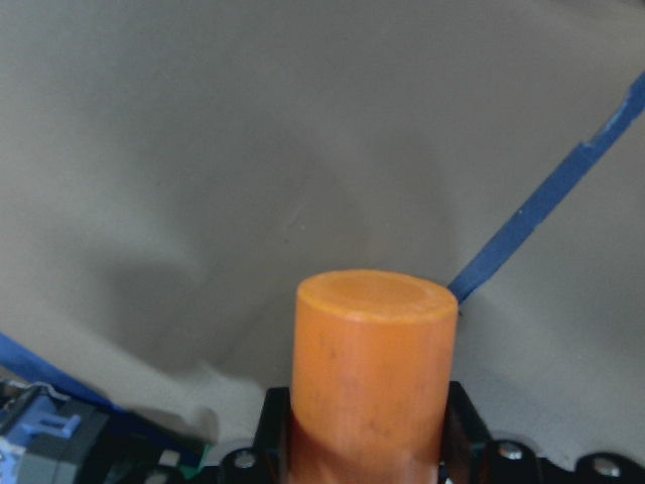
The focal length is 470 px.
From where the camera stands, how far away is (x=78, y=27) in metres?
0.14

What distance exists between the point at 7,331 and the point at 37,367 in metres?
0.01

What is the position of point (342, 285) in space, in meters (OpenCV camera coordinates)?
(0.005, 0.013, 0.140)

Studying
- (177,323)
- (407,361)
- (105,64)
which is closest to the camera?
(407,361)

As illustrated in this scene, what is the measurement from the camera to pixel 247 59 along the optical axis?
14.3 centimetres

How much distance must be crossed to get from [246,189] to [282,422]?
7.2cm

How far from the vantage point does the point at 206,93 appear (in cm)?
14.4

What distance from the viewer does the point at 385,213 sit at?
160 mm

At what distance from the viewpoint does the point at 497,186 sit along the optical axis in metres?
0.16

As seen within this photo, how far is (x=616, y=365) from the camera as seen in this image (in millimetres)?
186

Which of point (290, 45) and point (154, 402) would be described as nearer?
point (290, 45)

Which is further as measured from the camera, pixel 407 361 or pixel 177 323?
pixel 177 323

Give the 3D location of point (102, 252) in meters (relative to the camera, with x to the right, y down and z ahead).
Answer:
(-0.072, 0.003, 0.150)

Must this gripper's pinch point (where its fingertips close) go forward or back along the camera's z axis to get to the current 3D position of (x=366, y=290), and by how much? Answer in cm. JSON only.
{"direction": "back", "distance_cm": 2.3}

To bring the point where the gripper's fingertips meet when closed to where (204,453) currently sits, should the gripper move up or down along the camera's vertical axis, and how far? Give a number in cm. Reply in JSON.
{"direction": "down", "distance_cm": 1.9}

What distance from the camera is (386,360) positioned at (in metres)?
0.12

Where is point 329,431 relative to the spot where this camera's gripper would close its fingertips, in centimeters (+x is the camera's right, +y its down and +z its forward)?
(-1.1, -0.9, -3.9)

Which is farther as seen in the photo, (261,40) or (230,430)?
(230,430)

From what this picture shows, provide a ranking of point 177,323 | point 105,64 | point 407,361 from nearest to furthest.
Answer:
1. point 407,361
2. point 105,64
3. point 177,323

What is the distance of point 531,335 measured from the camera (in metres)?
0.18

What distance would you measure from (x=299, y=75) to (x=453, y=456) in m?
0.12

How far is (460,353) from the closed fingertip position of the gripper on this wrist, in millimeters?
44

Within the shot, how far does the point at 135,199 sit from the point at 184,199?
0.050 ft

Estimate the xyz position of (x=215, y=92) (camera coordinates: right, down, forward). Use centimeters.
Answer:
(-3.4, -4.7, 14.4)

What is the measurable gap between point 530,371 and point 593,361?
0.087 feet

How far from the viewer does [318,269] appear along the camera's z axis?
0.529 ft

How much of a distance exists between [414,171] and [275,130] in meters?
0.05
